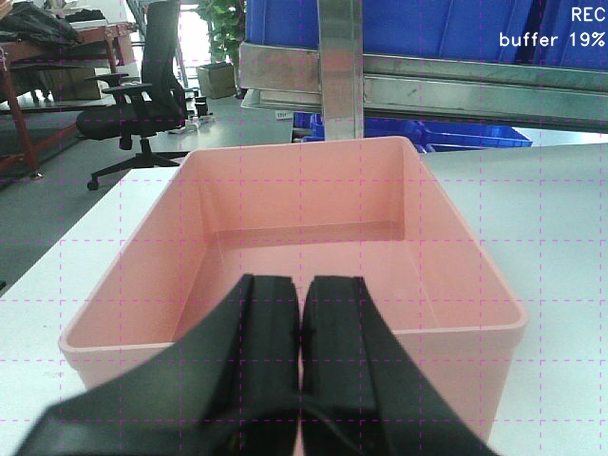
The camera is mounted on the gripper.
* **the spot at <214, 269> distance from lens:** 47 centimeters
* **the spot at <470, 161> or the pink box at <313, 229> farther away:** The spot at <470, 161>
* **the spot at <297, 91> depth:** 71 centimeters
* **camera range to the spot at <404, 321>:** 37 centimeters
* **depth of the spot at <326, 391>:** 7 centimeters
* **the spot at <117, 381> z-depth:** 7 centimeters
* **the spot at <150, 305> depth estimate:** 34 centimeters
